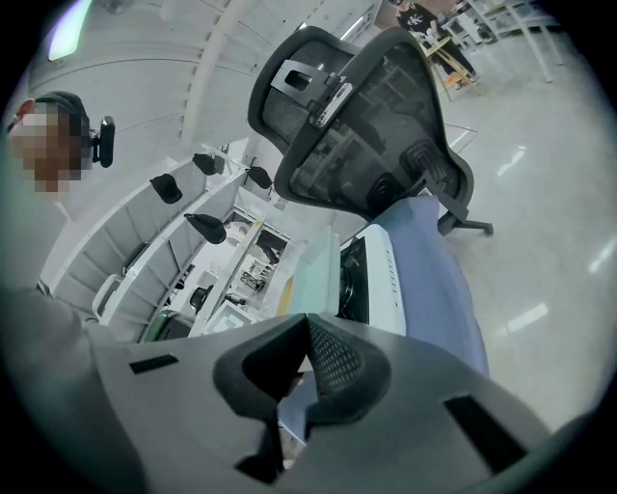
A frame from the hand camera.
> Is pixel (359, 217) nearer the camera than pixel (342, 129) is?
No.
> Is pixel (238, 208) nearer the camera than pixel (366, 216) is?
No.
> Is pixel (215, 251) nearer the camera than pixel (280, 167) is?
No.
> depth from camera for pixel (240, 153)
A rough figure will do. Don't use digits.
Three hundred fifty centimetres.
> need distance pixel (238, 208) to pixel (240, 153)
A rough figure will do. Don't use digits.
Two hundred ninety-five centimetres.
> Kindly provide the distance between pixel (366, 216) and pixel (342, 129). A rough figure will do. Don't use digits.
Thirty-six centimetres.
